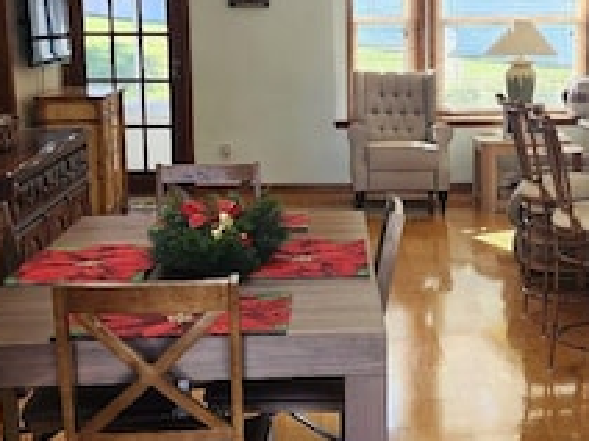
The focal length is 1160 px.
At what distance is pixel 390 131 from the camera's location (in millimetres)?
8081

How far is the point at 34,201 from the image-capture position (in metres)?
4.41

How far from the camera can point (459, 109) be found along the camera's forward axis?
8.69m

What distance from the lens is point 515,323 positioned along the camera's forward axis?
5044mm

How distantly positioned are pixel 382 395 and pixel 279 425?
155cm

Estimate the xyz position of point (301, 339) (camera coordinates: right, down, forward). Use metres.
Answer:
(0.02, 0.23, 2.26)

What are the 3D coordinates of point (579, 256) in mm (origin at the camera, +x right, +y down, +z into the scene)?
(1249, 159, 4991)

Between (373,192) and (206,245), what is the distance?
524 cm

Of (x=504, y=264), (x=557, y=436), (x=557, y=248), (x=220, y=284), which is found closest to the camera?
(x=220, y=284)

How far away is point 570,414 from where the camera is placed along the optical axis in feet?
12.7

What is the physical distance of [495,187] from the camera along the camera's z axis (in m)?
7.84

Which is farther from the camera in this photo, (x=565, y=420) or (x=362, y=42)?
(x=362, y=42)

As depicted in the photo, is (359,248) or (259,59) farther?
(259,59)

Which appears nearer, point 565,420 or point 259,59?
point 565,420

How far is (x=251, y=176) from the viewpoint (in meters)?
3.66

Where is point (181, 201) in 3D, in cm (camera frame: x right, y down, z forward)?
(-28, -5, 293)

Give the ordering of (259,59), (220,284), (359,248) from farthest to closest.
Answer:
(259,59) > (359,248) > (220,284)

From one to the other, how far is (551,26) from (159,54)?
2908 mm

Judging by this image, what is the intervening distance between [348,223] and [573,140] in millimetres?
4628

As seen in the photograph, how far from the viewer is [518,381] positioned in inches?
167

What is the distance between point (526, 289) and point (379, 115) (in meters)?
2.99

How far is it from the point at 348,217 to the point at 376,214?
167 inches

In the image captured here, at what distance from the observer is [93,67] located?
336 inches
